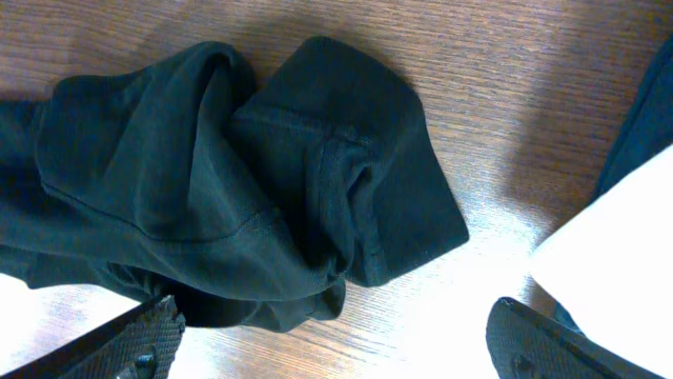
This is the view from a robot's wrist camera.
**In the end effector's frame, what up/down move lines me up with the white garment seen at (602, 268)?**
Move 0.024 m down.

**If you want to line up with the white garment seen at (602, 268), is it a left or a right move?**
Should be right.

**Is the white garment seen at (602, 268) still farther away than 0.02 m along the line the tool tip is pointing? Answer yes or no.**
Yes

